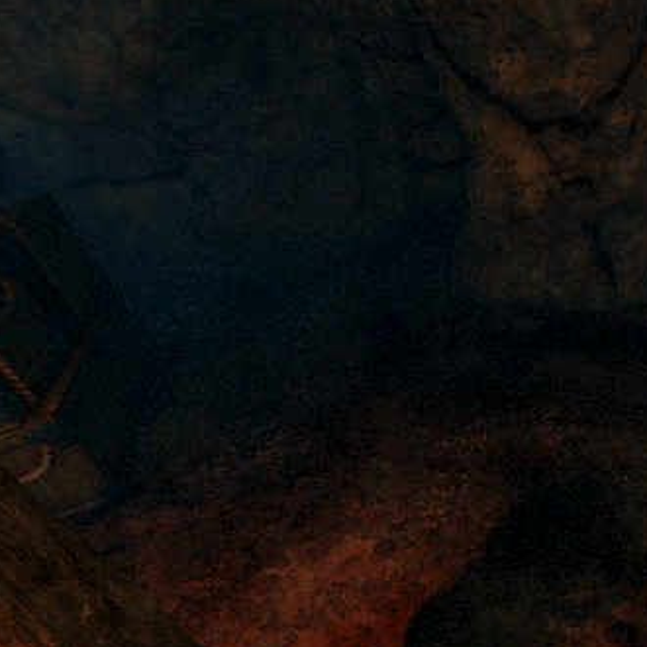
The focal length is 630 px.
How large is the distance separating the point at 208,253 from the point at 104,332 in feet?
7.28

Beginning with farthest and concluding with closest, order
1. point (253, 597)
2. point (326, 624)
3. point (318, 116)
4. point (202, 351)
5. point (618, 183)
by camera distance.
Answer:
point (318, 116) > point (202, 351) > point (618, 183) > point (253, 597) > point (326, 624)

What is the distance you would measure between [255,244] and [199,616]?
4.46 m

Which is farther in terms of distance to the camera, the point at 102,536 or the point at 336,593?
the point at 102,536

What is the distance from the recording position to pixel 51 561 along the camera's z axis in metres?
1.34

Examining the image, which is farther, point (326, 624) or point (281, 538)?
point (281, 538)

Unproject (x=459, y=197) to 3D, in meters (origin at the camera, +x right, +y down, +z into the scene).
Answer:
(1.30, -1.14, 5.96)

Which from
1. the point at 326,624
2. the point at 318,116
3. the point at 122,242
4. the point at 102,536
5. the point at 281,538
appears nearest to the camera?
the point at 326,624

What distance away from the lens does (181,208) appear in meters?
7.53

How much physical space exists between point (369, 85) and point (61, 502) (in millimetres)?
4311

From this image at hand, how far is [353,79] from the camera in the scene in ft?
21.1

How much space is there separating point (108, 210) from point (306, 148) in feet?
8.58

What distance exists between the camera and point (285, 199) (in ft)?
22.4

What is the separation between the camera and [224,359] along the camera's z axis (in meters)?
5.73

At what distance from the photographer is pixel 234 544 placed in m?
3.65

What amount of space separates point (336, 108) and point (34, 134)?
329 cm

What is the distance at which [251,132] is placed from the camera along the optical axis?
6.70 meters

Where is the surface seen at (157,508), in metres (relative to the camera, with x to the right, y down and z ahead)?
(-1.08, 1.26, 4.28)

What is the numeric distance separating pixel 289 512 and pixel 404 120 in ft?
12.5

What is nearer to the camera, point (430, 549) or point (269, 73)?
point (430, 549)

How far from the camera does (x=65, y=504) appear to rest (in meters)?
4.56

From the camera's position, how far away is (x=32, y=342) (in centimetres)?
466

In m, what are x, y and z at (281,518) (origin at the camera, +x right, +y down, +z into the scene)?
(-0.24, 1.17, 3.69)
